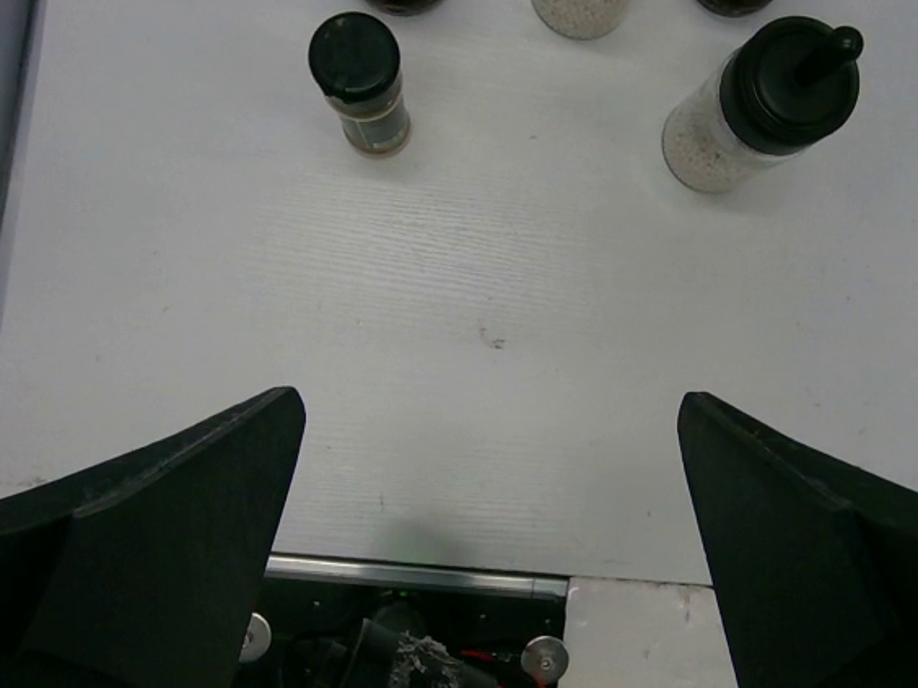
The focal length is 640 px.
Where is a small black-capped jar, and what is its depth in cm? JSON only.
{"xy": [352, 56], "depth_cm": 27.8}
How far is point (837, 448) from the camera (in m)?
0.408
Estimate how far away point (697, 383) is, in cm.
39.9
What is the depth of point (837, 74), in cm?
29.4
